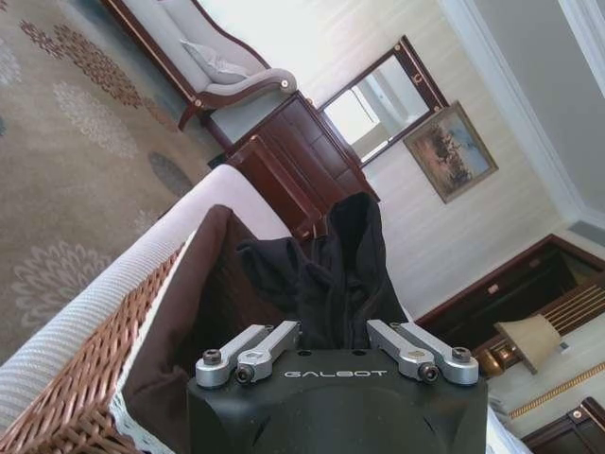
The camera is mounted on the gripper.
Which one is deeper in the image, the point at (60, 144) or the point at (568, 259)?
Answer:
The point at (568, 259)
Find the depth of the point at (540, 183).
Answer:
3.71 meters
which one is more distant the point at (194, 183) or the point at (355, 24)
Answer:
The point at (355, 24)
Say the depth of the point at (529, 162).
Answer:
3.64 meters
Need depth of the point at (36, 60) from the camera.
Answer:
1.63 meters
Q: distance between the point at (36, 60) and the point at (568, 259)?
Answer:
4.38 meters
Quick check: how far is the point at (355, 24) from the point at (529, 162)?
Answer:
2.13 meters
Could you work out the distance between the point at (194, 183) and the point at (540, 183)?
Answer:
3.36 meters
